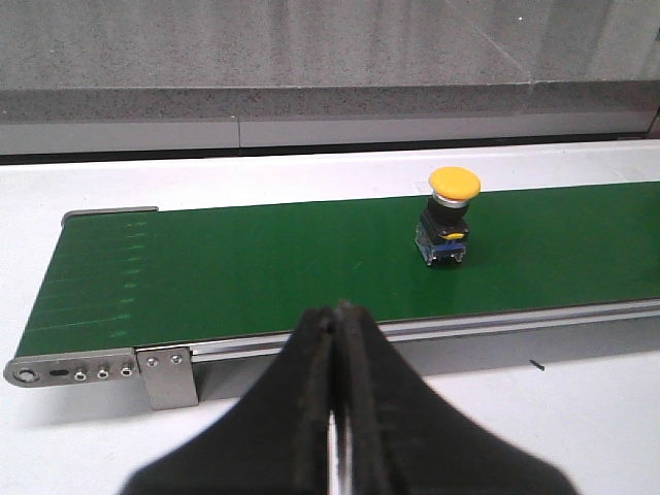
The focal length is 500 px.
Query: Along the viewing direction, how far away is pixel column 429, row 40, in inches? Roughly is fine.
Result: 29
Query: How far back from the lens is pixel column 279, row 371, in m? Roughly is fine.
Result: 0.09
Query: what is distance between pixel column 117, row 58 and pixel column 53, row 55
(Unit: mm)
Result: 78
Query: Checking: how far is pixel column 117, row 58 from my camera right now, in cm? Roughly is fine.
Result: 63
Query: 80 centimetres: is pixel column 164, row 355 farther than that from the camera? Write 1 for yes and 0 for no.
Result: 0
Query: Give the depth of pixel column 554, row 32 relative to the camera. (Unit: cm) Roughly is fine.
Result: 79
